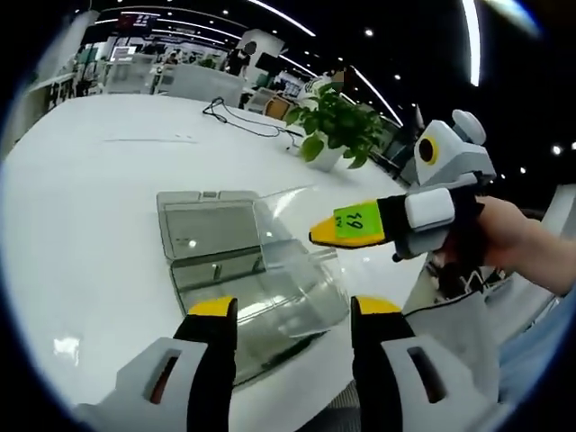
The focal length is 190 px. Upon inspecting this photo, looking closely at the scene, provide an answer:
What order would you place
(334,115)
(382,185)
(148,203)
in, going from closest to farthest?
(148,203) < (334,115) < (382,185)

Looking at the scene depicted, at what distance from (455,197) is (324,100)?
0.633 m

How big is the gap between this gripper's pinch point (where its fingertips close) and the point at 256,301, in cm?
10.2

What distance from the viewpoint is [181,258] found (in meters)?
0.148

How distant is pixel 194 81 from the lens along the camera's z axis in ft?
2.504

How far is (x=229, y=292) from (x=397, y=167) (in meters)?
2.149

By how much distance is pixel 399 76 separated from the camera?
3024mm

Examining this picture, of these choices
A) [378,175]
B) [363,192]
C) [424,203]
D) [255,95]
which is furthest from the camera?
[255,95]

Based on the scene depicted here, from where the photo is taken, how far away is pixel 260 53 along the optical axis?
8.498ft

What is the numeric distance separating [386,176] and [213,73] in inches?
62.27

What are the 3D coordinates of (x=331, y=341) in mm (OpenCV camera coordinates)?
(48, 156, 193)

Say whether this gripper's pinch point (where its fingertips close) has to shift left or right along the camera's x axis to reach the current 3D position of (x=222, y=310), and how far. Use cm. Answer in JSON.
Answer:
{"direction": "left", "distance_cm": 4.1}

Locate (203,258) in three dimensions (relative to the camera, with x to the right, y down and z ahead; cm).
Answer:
(-8.6, 4.2, 16.6)

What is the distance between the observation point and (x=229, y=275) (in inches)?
7.98

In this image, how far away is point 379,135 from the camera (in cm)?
57.3

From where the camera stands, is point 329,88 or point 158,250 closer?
point 158,250

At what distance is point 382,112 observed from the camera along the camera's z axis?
419.7 centimetres

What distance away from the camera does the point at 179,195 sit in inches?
8.83

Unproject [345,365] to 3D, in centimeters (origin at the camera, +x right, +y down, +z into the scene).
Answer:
(6.3, 18.2, 16.9)

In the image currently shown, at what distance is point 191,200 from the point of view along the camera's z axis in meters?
0.233

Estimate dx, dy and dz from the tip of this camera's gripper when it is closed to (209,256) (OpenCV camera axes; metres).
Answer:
(-0.085, -0.018, 0.055)

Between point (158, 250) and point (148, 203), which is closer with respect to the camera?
point (158, 250)

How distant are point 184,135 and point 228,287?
1.430 ft

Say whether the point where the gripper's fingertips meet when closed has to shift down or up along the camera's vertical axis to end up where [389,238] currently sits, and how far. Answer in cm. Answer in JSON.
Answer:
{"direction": "up", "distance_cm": 4.4}

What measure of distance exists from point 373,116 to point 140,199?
0.685 metres

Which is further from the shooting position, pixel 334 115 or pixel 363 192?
pixel 363 192

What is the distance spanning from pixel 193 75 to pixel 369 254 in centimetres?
118.1
